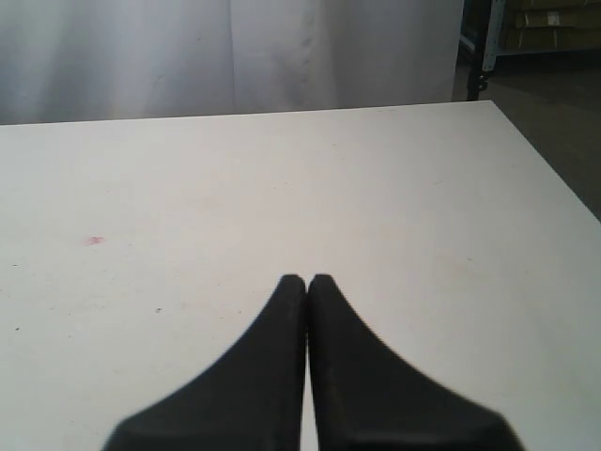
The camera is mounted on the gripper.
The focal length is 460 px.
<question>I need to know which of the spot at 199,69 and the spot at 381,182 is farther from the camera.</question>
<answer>The spot at 199,69</answer>
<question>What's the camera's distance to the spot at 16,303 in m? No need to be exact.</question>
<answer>Approximately 0.38 m</answer>
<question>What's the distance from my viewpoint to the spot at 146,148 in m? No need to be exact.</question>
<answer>Approximately 0.60 m</answer>
